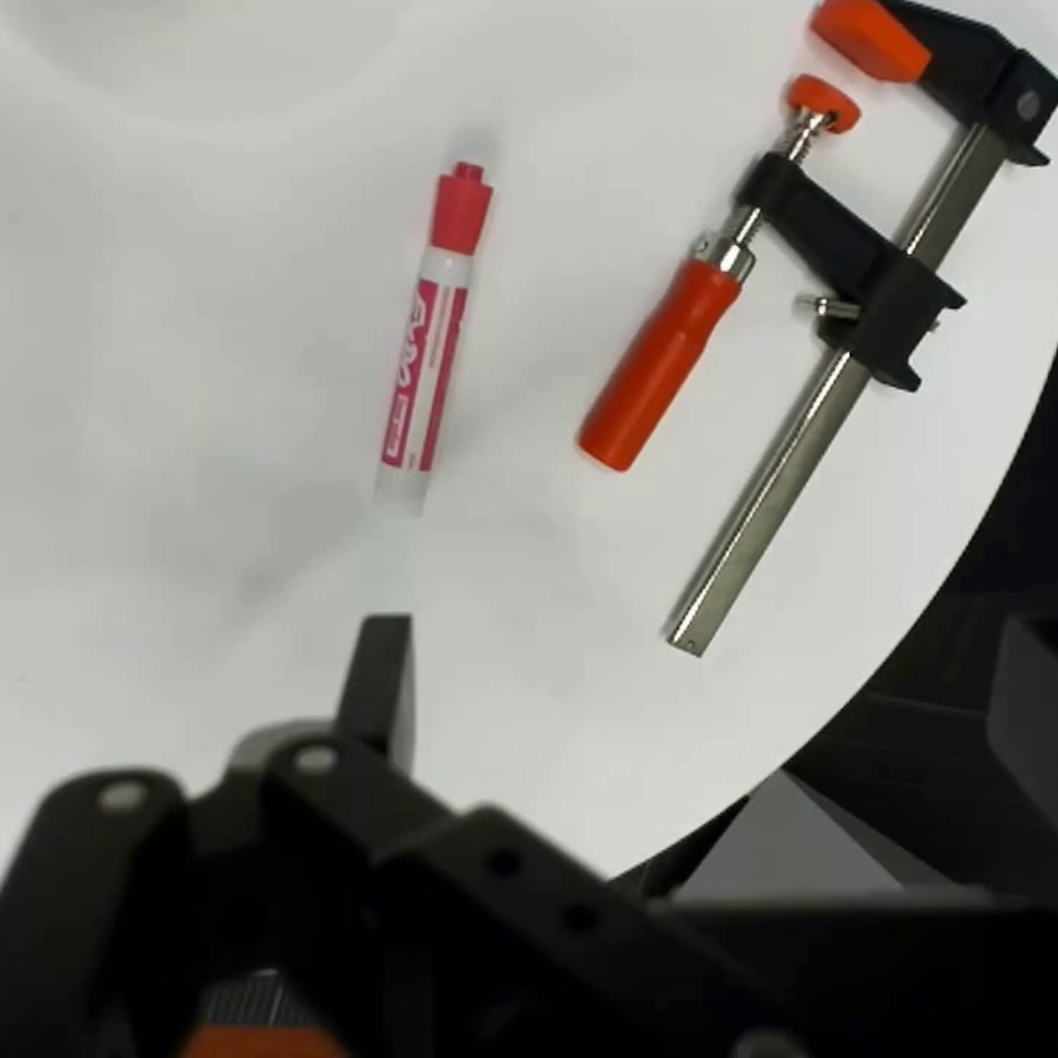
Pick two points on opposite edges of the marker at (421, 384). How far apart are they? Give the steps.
Actual size: about 12.2 cm
Edge pixels: (395, 506), (470, 163)
Size in pixels = sqrt((470 - 395)^2 + (506 - 163)^2) = 351 px
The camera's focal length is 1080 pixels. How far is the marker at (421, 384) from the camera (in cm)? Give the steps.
Distance from the camera = focal length * actual size / size in pixels = 1080 * 12.2 / 351 = 37.5 cm
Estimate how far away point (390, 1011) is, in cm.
9.9
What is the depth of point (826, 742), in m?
1.350
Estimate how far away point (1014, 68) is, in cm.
39.5
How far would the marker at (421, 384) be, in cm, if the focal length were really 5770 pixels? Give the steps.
Distance from the camera = focal length * actual size / size in pixels = 5770 * 12.2 / 351 = 200.6 cm
